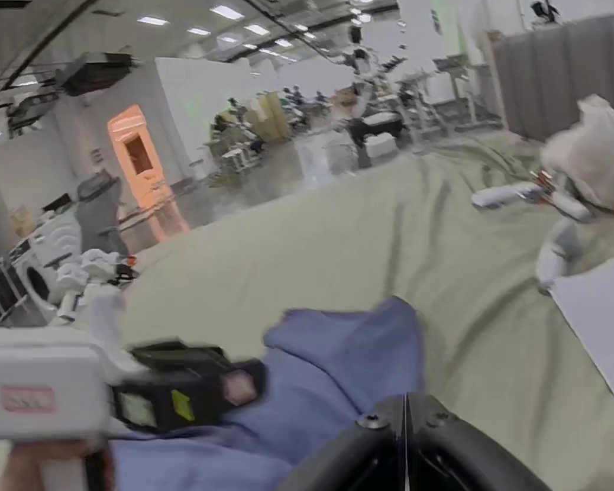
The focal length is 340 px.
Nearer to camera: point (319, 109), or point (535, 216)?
Point (535, 216)
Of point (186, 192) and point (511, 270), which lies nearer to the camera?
Point (511, 270)
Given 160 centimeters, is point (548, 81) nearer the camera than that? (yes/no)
Yes
